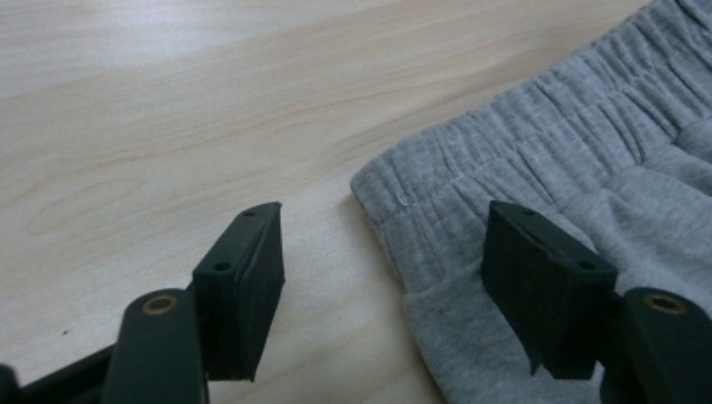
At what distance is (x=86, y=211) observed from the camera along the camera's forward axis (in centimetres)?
12.5

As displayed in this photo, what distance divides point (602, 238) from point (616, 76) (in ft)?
0.26

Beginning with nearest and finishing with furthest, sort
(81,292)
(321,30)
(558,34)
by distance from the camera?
1. (81,292)
2. (321,30)
3. (558,34)

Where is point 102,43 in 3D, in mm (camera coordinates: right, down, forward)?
(-100, -62, 148)

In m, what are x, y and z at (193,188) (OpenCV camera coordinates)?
(-0.057, -0.005, 0.134)

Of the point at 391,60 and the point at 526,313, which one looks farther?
the point at 391,60

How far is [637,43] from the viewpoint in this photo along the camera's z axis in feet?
0.51

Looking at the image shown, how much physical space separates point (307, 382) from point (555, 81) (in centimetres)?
14.6

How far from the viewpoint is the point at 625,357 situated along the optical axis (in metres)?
0.06

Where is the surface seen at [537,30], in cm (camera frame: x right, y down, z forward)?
(9.1, -8.6, 19.0)

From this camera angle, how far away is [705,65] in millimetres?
144

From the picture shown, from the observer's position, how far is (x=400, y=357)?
0.13 meters

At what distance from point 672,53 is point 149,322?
0.20 meters

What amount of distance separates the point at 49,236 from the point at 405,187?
115mm

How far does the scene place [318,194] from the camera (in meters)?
0.14

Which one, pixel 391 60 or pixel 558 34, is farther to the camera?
pixel 558 34

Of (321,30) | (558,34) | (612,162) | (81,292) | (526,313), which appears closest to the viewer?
(526,313)

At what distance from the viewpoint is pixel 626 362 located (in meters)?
0.06

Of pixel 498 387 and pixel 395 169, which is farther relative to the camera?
pixel 395 169

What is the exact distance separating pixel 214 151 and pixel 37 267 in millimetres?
65

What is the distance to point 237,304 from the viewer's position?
0.07 meters

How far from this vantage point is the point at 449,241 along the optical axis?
11.1cm

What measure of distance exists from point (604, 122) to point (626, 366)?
0.12 metres
